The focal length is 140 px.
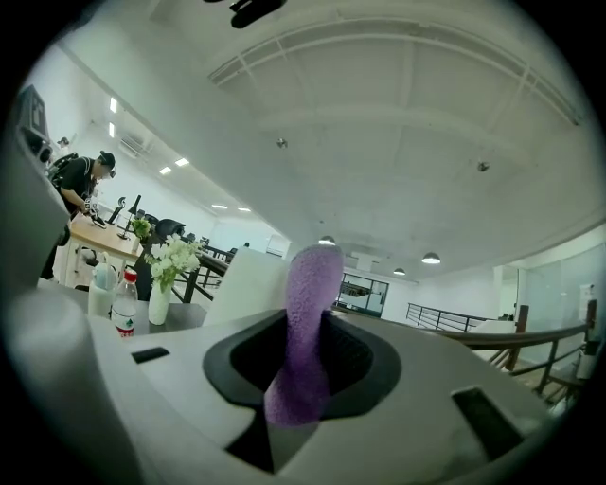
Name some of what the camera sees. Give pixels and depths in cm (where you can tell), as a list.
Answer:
- shade (246, 286): 14.3 cm
- cloth (306, 326)

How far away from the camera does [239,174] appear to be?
2.59 metres

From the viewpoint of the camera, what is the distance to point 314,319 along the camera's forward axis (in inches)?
3.71

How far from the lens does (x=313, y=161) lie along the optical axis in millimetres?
2950

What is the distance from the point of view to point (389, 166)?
2.44m

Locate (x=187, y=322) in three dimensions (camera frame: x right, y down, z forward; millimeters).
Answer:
(-494, 354, 444)

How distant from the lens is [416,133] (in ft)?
5.35

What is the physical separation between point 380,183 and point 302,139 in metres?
1.95

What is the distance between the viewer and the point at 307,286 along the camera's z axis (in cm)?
9.9

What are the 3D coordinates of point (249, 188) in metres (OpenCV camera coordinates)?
(-1.238, -1.125, 2.932)

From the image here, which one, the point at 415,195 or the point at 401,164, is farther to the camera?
the point at 415,195

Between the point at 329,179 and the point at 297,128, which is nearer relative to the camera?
the point at 297,128

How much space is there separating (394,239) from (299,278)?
551.3 cm

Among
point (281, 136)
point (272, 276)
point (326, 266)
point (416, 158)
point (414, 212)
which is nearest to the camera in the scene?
point (326, 266)

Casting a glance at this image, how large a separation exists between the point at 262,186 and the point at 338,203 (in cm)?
218.7

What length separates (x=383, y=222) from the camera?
13.333 ft

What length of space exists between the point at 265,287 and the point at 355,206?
422.5cm

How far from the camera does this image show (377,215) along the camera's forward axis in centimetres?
391.7
